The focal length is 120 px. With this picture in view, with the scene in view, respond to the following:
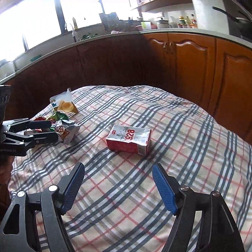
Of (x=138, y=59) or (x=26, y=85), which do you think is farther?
(x=138, y=59)

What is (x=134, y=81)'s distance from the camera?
135.4cm

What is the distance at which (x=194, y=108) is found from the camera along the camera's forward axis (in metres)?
0.418

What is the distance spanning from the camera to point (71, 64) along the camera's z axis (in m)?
0.994

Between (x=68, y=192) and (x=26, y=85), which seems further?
(x=26, y=85)

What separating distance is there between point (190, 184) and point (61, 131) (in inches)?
11.79

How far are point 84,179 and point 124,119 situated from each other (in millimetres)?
183

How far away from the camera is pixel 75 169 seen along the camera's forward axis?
9.5cm

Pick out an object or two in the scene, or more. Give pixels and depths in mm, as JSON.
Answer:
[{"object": "red-and-white cardboard carton", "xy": [129, 140], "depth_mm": 229}]

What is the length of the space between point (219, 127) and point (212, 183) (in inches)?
6.33

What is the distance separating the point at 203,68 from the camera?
63.5cm

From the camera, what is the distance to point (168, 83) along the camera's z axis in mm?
1047

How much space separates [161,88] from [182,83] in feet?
0.994

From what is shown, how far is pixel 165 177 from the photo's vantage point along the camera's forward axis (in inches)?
3.54

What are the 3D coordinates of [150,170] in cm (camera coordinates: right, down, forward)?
(4.5, 8.0, 20.3)

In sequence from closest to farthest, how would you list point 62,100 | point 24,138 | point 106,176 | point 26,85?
point 24,138 → point 106,176 → point 62,100 → point 26,85

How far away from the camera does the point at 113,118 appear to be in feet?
1.084

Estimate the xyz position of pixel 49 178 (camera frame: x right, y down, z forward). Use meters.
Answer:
(-0.166, 0.113, 0.205)
